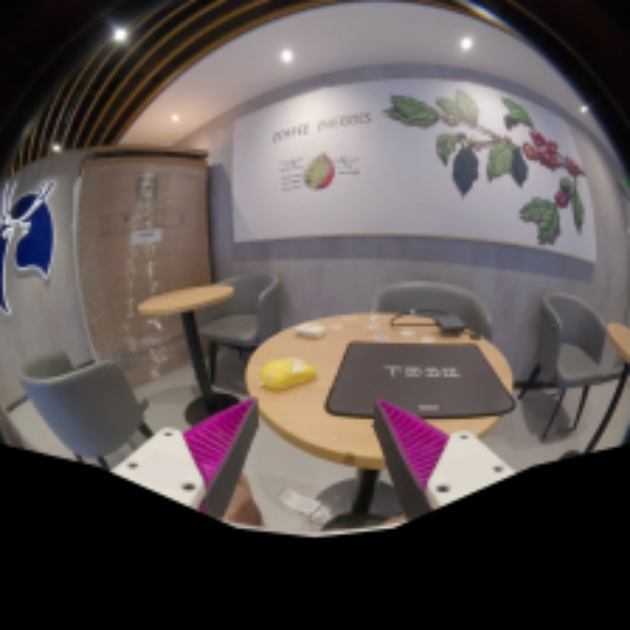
[request] Estimate depth: the round wooden table at (338, 352). In centimeters, please. Answer in JSON.
[reply] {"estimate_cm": 51.3}
[request] Estimate the camera's range to the dark mat at (423, 378). In centimeters, please. Answer in JSON.
[reply] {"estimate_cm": 38.4}
[request] Estimate the distance between the camera and the spot at (364, 265). In centimeters, please. Answer in JSON.
[reply] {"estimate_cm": 161.5}
